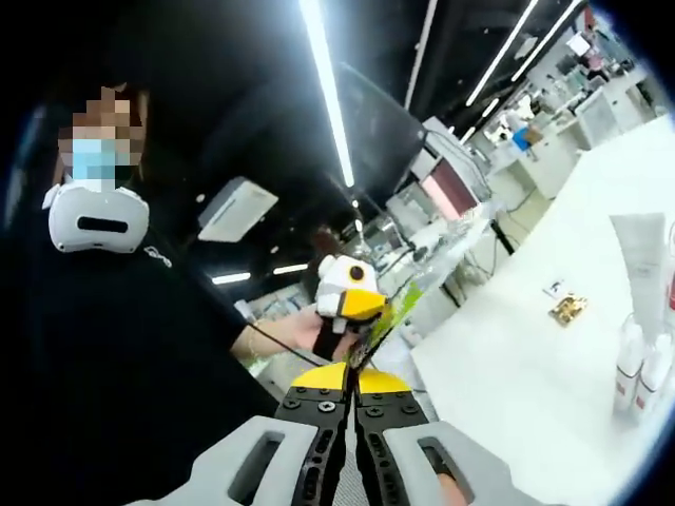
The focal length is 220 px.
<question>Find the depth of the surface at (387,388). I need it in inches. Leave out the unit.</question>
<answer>3.3</answer>
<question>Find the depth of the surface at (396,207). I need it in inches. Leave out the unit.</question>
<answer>202.7</answer>
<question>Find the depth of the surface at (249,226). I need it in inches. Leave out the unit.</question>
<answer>127.8</answer>
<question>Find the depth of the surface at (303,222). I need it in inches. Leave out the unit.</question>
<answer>192.0</answer>
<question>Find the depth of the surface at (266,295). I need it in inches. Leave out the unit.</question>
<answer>228.9</answer>
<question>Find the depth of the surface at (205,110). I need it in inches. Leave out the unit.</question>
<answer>54.4</answer>
